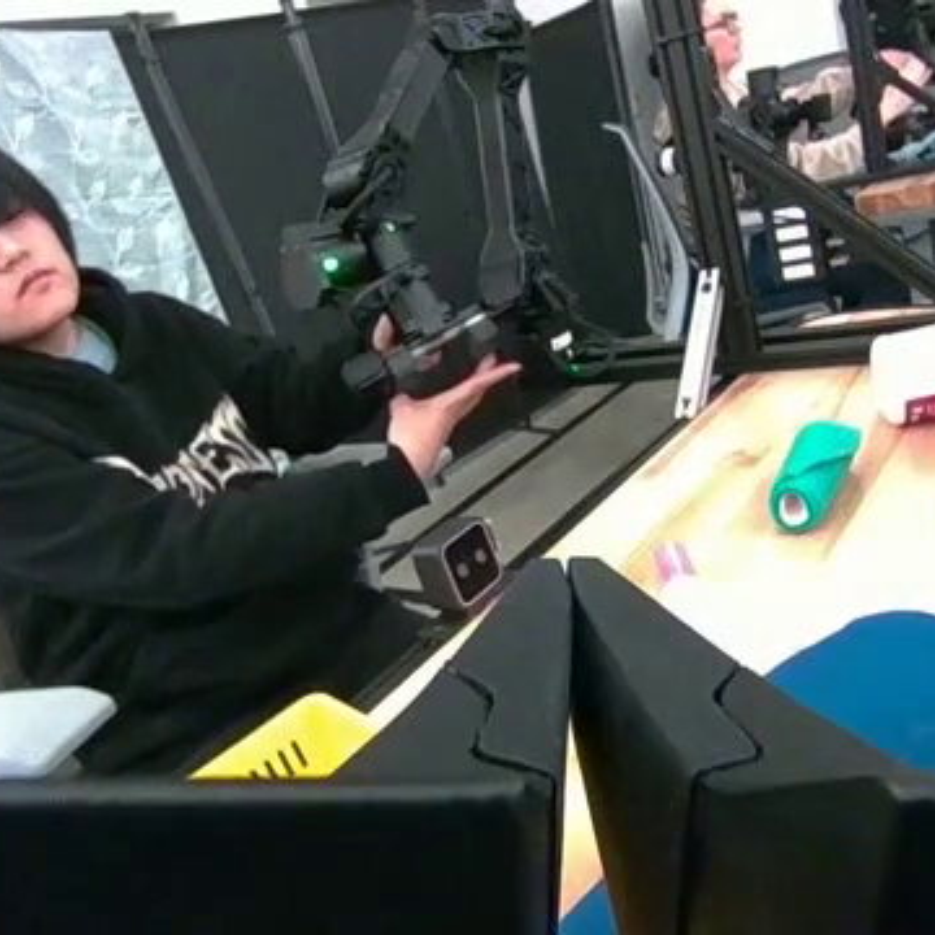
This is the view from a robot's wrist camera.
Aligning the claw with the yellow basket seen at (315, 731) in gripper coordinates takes 9.2 centimeters left and 18.5 centimeters down.
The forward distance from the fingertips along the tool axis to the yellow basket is 21.0 centimeters.
